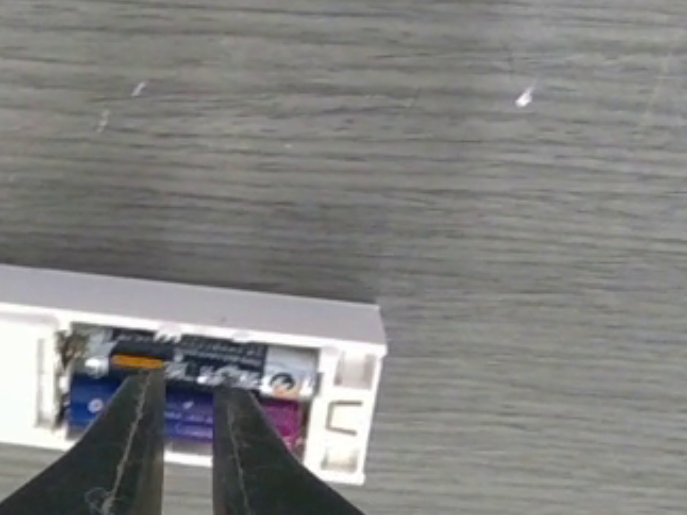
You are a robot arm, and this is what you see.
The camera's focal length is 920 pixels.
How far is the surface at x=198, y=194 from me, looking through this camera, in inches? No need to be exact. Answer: Depth: 7 in.
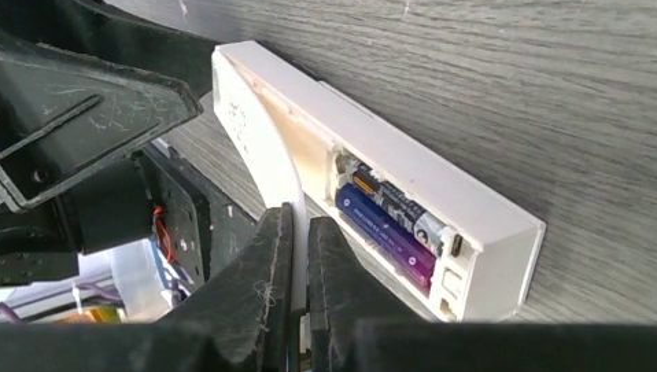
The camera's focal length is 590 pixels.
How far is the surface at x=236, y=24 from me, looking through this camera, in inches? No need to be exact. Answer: Depth: 11 in.
